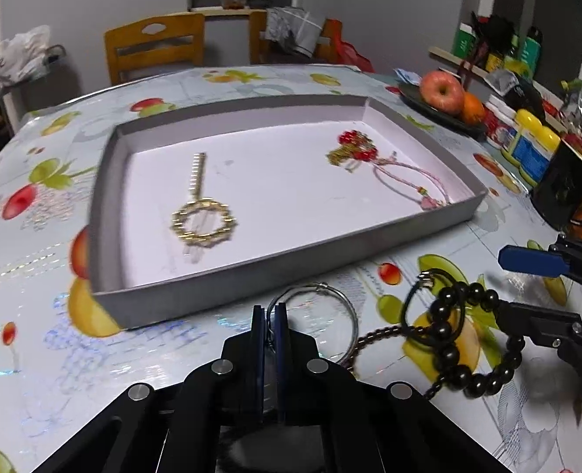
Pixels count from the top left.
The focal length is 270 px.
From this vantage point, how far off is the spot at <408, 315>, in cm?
14.6 cm
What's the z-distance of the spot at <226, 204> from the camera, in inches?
7.4 in
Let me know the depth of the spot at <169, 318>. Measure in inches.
4.9 in
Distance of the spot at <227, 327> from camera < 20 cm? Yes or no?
yes
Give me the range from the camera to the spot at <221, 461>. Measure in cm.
8.2 cm
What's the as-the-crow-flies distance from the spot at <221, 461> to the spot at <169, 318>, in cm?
7.6 cm
